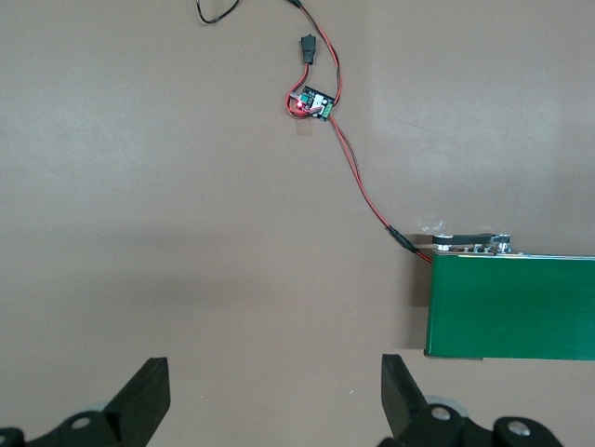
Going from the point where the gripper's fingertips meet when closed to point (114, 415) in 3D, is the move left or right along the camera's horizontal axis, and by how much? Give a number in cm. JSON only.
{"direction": "left", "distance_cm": 4.8}

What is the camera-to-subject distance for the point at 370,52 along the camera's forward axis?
1.727 feet

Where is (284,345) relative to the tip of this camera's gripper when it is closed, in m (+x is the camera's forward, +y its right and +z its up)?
(0.426, -0.015, -0.132)

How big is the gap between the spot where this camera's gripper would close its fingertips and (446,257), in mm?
398

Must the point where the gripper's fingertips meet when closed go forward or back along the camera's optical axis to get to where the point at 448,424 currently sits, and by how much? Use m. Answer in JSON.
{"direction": "back", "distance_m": 0.065}

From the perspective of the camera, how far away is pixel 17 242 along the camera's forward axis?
0.567 m

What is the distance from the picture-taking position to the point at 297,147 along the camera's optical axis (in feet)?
1.792

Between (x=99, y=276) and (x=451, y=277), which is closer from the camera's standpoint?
(x=451, y=277)

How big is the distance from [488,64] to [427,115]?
0.115 metres

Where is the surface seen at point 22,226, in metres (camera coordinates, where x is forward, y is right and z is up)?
(0.564, -0.439, 0.001)

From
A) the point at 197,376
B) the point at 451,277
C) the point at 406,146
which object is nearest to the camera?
the point at 451,277

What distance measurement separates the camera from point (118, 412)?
0.370 ft

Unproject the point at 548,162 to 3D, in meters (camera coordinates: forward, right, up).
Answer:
(0.547, 0.381, 0.100)

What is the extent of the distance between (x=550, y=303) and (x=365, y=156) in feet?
1.100

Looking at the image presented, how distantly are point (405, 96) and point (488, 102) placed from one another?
12.5 cm

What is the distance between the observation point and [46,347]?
1.940 feet

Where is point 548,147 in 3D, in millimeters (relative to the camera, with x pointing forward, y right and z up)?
(544, 377, 122)

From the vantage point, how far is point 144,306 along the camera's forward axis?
1.909 ft

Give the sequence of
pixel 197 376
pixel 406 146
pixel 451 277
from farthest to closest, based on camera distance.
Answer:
pixel 197 376 → pixel 406 146 → pixel 451 277

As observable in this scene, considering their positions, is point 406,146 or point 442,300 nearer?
point 442,300

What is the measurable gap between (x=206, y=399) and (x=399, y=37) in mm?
647

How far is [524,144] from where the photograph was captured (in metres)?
0.543

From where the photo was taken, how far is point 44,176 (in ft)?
1.816

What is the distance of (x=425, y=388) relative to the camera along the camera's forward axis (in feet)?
1.965

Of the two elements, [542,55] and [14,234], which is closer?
[542,55]

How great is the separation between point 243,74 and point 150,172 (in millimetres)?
206

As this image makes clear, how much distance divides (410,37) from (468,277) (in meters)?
0.355
